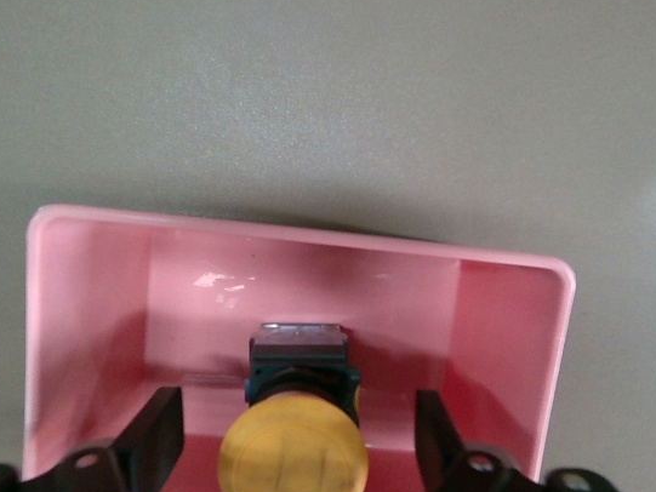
Of the pink bin at (x=490, y=309) and the yellow-orange-capped button at (x=294, y=462), which one is farther from the camera? Answer in a sentence.
In terms of distance to the camera, between the yellow-orange-capped button at (x=294, y=462) and the pink bin at (x=490, y=309) the larger belongs to the pink bin.
Point (x=586, y=390) and point (x=131, y=465): which is further from the camera? Answer in a sentence.
Of point (x=586, y=390) and point (x=131, y=465), the one sitting further away is point (x=586, y=390).
Say the depth of point (x=20, y=425). Answer in cm. Answer in a sentence.
The range from the camera to point (x=20, y=425) is 20.0 centimetres.
What's the camera's distance to point (x=53, y=238) (cm)? Answer in a sentence.
Point (x=53, y=238) appears at a camera distance of 12.3 centimetres.
Camera-to-point (x=411, y=4) range (cm)? Answer in a sentence.
Relative to the camera, point (x=411, y=4) sits at a depth of 18.1 centimetres.
Less than 10 centimetres from the camera: is that where point (x=489, y=233) is? True or false?
false
distance from camera to point (x=237, y=404) (cm)? Answer in a sentence.
The camera's distance to point (x=237, y=404) comes out to 20.2 centimetres.
